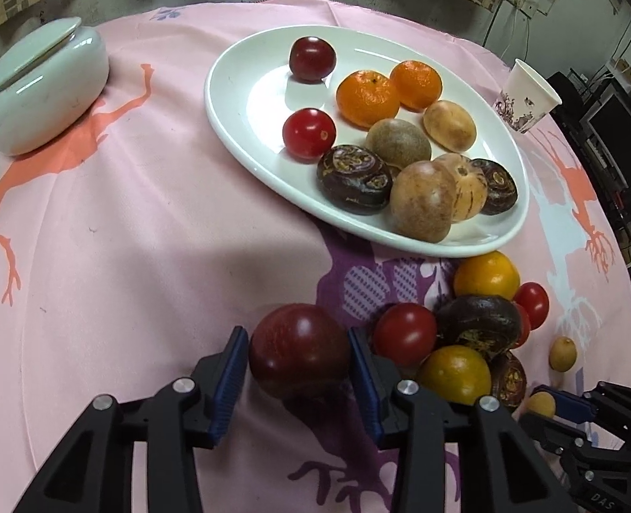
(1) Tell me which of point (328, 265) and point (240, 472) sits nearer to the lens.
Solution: The closer one is point (240, 472).
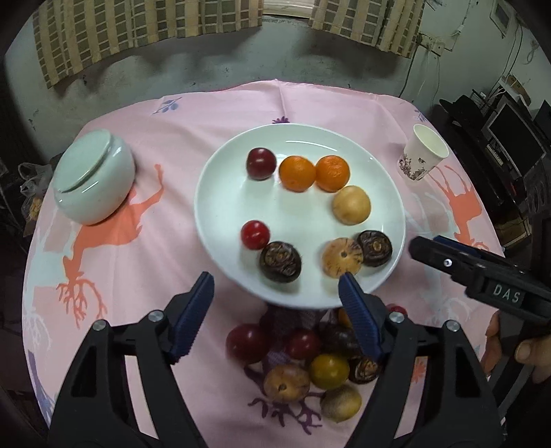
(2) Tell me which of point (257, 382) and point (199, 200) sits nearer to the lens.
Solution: The closer one is point (257, 382).
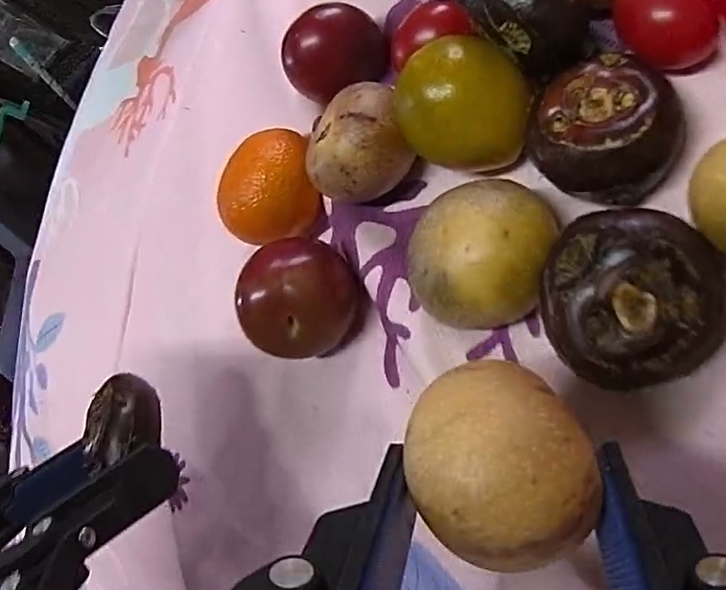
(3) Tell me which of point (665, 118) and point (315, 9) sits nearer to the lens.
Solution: The closer one is point (665, 118).
